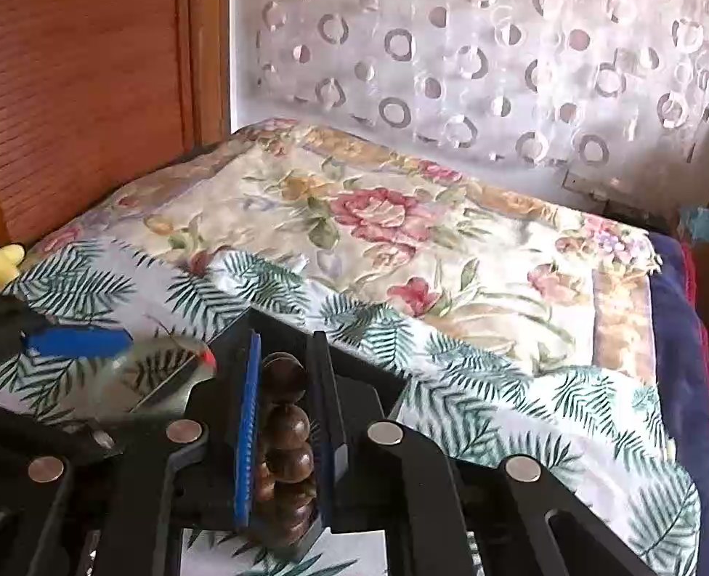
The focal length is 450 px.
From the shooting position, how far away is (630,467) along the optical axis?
0.29m

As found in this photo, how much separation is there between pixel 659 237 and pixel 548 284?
562 millimetres

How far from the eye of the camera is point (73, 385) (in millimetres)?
303

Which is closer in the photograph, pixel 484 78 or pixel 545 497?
pixel 545 497

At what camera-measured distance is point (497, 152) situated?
6.253 ft

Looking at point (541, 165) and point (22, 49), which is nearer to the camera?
point (22, 49)

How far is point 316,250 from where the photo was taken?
0.95 meters

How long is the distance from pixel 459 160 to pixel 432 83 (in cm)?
38.0

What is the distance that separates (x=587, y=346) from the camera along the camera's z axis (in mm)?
805

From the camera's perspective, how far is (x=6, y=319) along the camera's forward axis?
17.8cm

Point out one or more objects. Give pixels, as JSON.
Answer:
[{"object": "bangle", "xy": [155, 370]}]

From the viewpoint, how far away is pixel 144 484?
0.213 feet

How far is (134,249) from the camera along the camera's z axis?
1.454 ft

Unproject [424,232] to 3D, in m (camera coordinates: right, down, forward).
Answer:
(0.171, -0.132, 1.072)

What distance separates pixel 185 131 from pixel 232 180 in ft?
1.16

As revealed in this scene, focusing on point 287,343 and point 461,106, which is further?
point 461,106

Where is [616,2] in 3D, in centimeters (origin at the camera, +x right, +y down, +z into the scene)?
(112.5, -107.6, 130.8)

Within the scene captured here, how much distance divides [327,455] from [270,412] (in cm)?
4.6
